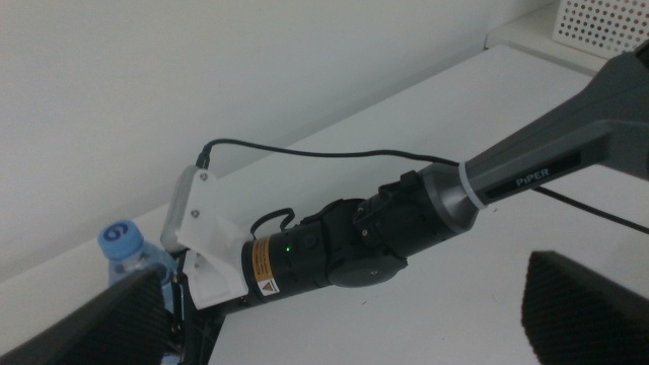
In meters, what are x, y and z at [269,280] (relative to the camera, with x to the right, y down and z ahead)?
(-0.050, 0.079, 0.381)

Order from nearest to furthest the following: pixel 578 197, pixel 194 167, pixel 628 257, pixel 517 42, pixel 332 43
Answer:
pixel 194 167 < pixel 628 257 < pixel 578 197 < pixel 332 43 < pixel 517 42

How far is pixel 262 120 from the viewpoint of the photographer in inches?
27.94

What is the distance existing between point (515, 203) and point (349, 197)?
0.708 ft

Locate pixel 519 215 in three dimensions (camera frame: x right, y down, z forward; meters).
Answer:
(0.240, 0.039, 0.582)

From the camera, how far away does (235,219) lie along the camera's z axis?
604 millimetres

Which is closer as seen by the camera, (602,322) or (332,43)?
(602,322)

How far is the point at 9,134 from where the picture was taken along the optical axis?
50.4cm

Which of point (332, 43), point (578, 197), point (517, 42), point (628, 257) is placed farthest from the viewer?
point (517, 42)

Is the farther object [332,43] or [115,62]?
[332,43]

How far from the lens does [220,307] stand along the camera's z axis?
0.403 meters

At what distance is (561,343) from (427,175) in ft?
0.751

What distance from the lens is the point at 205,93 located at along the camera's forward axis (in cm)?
62.5

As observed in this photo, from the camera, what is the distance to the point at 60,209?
590 millimetres

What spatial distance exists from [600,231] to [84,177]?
643 millimetres

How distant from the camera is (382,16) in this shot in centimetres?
74.4

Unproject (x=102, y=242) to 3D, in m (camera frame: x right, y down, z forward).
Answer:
(-0.186, 0.047, 0.379)

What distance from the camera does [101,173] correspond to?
59.7 cm

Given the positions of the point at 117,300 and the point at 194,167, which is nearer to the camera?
the point at 117,300

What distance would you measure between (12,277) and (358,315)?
0.456 meters

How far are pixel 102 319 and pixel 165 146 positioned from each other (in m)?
0.581

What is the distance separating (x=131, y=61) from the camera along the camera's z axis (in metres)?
0.541

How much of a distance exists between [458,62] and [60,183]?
747 millimetres
